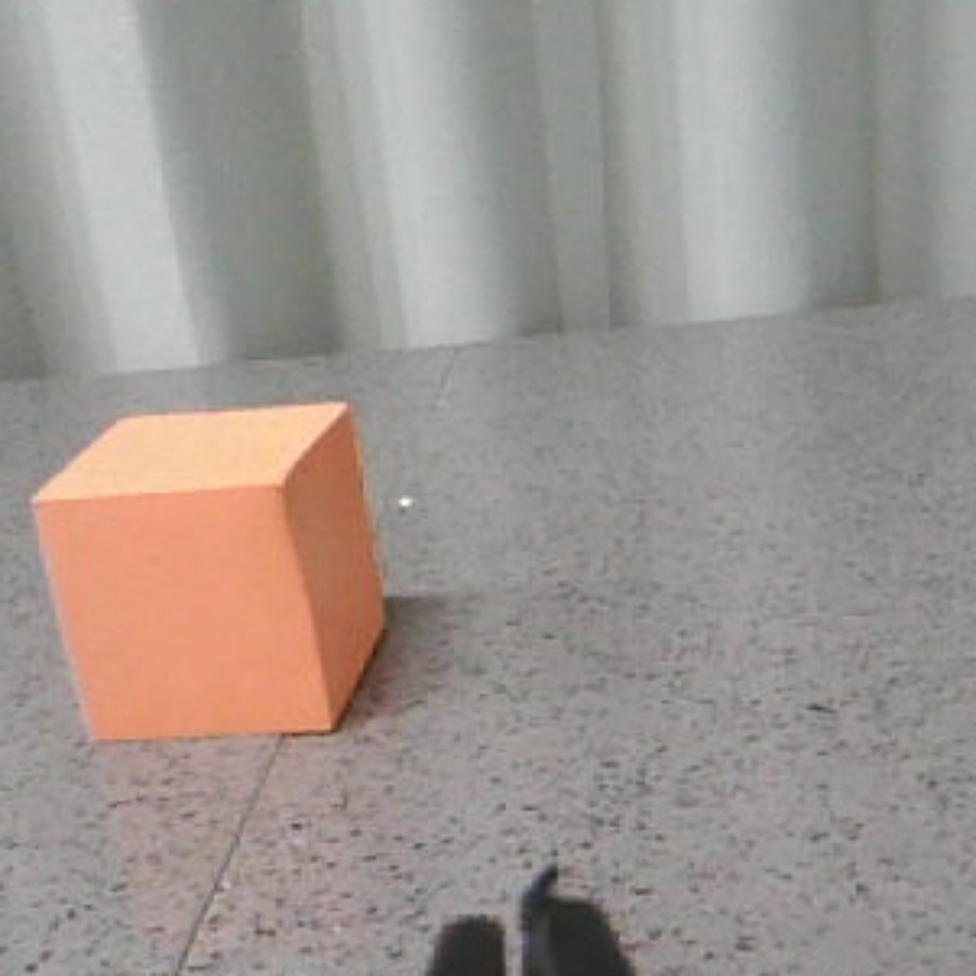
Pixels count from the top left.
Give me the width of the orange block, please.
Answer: 3.4 inches.
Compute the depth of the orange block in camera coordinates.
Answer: 14.2 inches.
